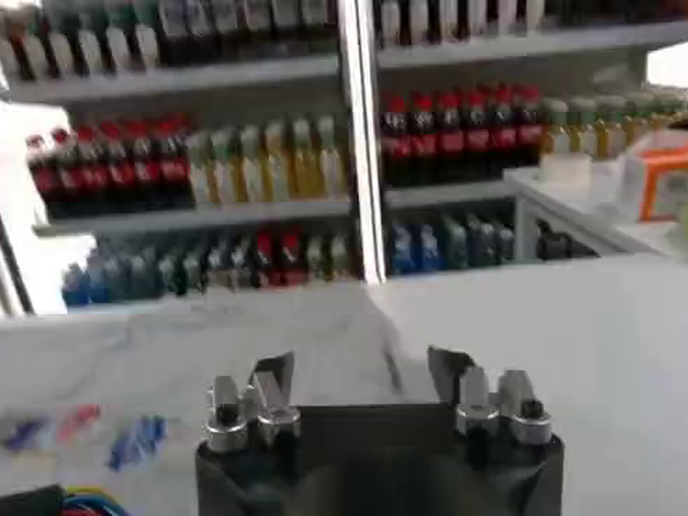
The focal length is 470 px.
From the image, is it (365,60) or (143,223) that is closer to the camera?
(365,60)

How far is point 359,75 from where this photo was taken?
1.049 metres

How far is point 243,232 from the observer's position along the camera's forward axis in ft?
4.933

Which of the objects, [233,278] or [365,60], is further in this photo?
[233,278]

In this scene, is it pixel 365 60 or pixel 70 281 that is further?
pixel 70 281

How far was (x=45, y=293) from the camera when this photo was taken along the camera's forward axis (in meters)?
2.056

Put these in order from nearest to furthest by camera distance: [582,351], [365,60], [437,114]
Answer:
[582,351], [365,60], [437,114]

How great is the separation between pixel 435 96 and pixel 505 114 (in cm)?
19.1

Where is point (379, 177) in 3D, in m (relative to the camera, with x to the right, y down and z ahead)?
(0.086, -0.198, 1.149)

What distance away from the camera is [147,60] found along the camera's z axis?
1.205 meters

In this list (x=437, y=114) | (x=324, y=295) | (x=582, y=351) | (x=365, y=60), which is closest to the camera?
(x=582, y=351)

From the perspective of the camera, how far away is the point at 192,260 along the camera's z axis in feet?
4.439

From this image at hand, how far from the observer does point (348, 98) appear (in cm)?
106.6

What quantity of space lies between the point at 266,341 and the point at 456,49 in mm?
1009

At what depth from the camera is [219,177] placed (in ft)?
4.134

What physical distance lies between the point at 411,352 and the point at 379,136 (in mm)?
809

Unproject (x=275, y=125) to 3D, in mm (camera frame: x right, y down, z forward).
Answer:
(-188, -362, 1283)

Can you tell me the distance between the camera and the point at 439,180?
1262 millimetres

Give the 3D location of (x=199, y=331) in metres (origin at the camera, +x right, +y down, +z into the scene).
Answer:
(-0.144, 0.073, 0.463)

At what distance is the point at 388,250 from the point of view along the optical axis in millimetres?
1225

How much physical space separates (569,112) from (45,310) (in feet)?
7.229

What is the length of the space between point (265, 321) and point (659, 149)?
2.072 feet

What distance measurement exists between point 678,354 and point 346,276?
100.8 cm
